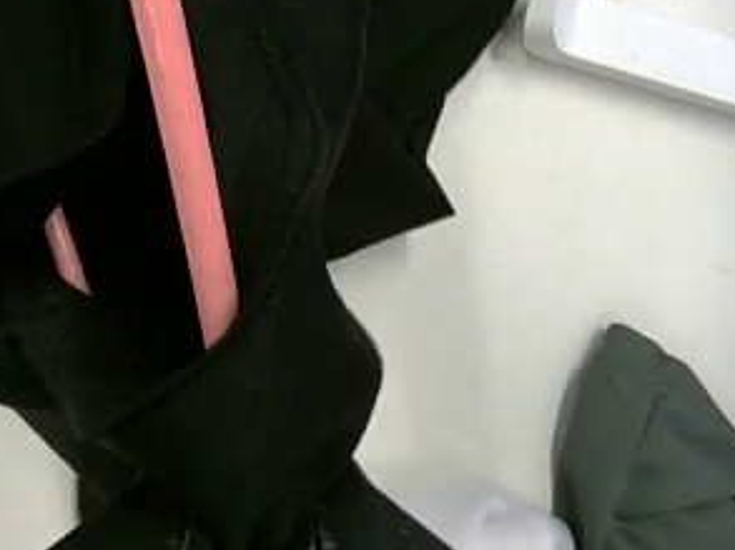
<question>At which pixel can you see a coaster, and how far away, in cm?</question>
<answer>No coaster in this image.</answer>
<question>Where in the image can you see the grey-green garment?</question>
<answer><696, 470></answer>
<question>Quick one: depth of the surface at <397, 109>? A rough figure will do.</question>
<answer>~41 cm.</answer>
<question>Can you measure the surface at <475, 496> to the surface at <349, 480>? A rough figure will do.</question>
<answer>~32 cm.</answer>
